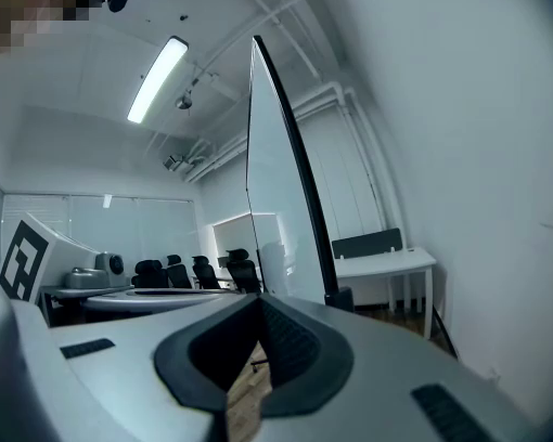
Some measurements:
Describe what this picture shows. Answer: A wide-angle view from a gripper shows an office-like room with white tables, black chairs, a tall upright panel with a dark edge, and pipes running along the walls and ceiling.
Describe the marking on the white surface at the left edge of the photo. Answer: It is a bold black-and-white geometric pattern, like a square fiducial marker.
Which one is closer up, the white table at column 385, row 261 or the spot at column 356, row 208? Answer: white table at column 385, row 261
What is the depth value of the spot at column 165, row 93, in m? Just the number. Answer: 1.79
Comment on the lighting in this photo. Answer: The room has cool, slightly dim lighting, with a bright rectangular light on the ceiling.
